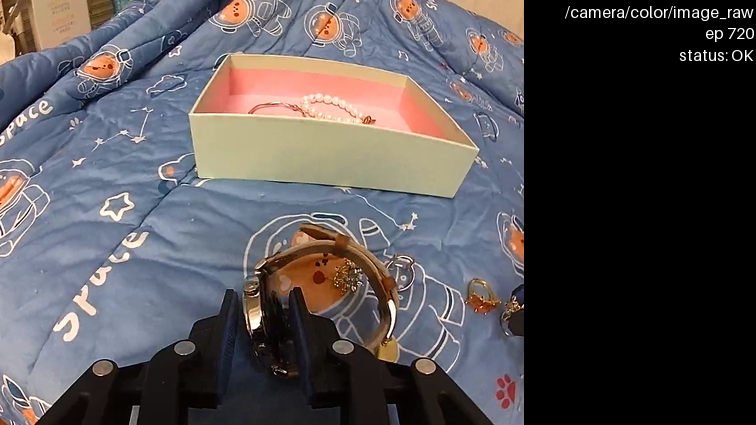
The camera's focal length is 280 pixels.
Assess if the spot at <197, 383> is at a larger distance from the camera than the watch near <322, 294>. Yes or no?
no
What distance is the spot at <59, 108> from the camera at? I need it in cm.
21.5cm
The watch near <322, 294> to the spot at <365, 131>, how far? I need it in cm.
9.6cm
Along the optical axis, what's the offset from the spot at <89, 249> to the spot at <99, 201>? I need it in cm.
2.6cm
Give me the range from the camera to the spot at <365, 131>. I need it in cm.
14.9cm
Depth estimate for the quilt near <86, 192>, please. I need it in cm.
15.9cm
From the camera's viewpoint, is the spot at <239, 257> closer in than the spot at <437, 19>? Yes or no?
yes
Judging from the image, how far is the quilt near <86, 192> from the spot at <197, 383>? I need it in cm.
15.3cm
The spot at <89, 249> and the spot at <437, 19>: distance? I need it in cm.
64.8cm
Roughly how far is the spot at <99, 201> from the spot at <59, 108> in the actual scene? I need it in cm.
16.1cm
